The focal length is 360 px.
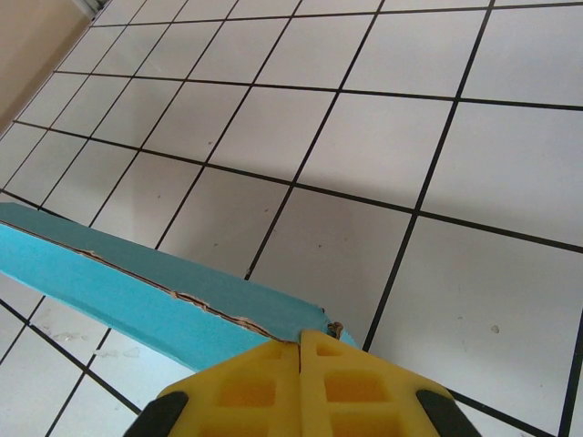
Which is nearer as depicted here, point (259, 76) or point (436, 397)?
point (436, 397)

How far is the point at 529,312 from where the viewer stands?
195mm

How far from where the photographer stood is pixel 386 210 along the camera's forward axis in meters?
0.253

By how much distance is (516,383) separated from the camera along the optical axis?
184mm

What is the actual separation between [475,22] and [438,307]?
24.5cm

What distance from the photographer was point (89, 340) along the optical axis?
29.8 cm

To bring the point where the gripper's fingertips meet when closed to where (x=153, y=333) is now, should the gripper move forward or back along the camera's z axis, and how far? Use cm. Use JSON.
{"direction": "forward", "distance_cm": 2.5}

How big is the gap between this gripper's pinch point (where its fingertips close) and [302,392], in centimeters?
3.0

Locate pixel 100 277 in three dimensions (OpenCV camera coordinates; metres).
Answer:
(-0.073, 0.021, 0.137)

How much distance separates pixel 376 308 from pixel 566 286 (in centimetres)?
10.3

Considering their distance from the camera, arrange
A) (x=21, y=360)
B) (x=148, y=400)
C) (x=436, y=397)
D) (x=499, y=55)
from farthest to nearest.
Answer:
(x=21, y=360), (x=499, y=55), (x=148, y=400), (x=436, y=397)

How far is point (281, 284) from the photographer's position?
10.12 inches

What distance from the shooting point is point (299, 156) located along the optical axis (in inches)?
11.99

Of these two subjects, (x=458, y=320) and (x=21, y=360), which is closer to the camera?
(x=458, y=320)

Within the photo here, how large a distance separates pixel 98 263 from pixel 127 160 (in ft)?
0.929

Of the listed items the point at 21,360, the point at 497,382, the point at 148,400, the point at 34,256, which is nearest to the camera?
the point at 34,256

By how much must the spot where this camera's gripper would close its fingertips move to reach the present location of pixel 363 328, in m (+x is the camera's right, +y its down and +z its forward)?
(0.043, 0.032, 0.131)

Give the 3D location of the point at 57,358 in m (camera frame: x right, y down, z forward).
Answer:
(-0.198, 0.116, 0.303)

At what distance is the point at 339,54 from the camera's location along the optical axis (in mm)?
343

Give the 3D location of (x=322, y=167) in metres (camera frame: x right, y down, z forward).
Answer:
(0.025, -0.044, 0.290)

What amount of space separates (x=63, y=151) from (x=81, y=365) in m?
0.284

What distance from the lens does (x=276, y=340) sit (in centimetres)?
8.5

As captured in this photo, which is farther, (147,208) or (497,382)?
(147,208)

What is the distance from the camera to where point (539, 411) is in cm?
17.5

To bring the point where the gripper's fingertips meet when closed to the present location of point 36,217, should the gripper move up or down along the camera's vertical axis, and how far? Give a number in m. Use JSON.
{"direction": "up", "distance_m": 0.037}

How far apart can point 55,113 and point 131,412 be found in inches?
17.33

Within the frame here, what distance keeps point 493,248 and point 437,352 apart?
72 mm
